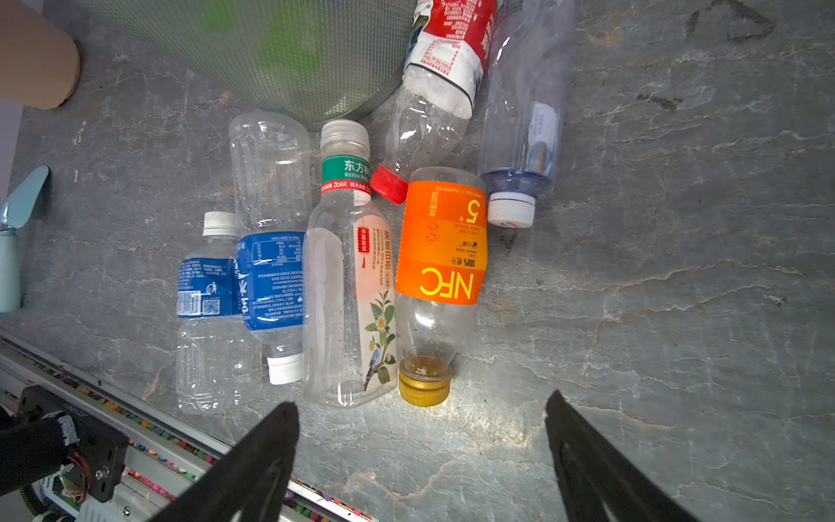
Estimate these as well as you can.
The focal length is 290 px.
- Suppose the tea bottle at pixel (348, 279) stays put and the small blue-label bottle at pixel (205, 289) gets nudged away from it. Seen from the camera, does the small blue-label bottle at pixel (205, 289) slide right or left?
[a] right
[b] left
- [b] left
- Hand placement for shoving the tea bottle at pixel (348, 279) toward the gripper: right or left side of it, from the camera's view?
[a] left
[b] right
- [a] left
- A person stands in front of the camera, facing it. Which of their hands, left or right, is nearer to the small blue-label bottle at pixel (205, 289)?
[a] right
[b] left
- [a] right
